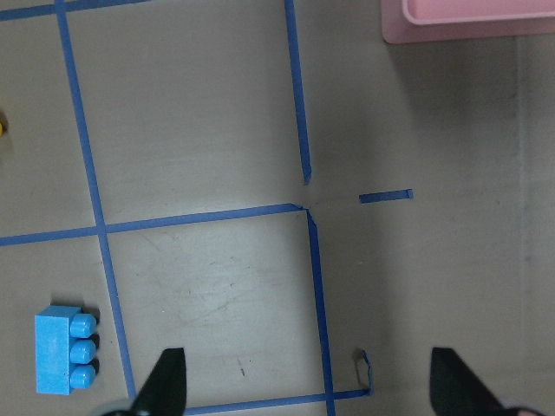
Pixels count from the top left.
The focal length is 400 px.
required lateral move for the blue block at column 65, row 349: left
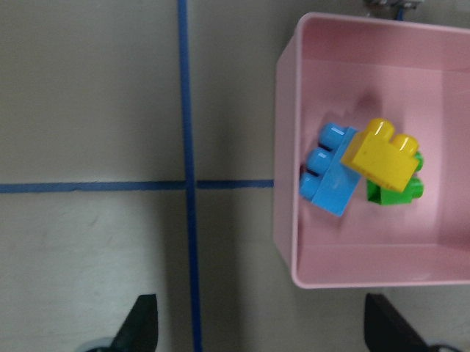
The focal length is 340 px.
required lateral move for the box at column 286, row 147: right
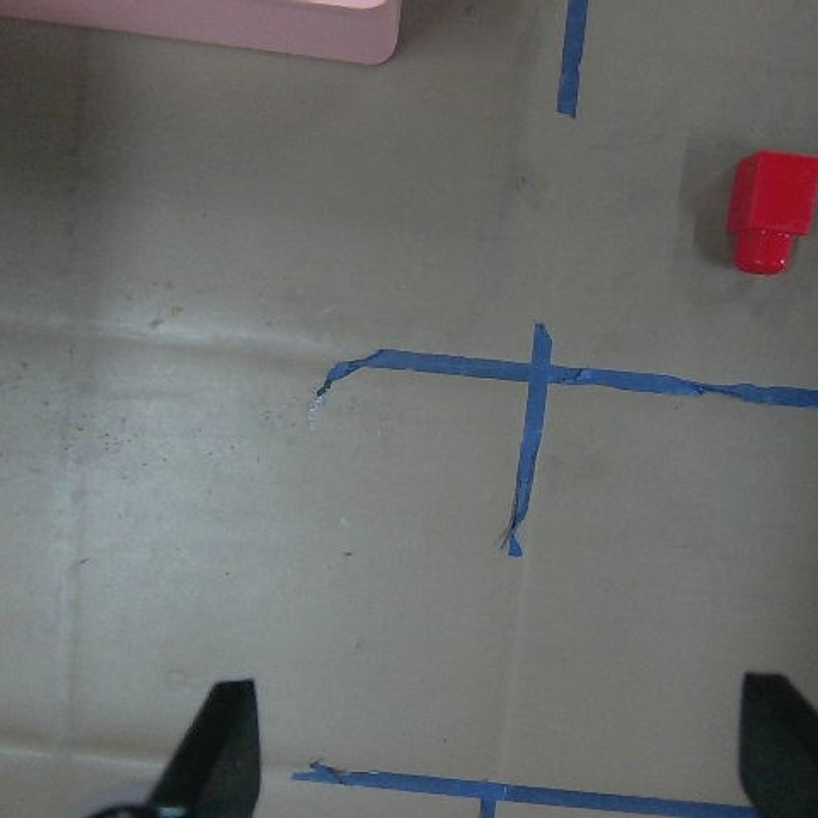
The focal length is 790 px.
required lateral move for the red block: right
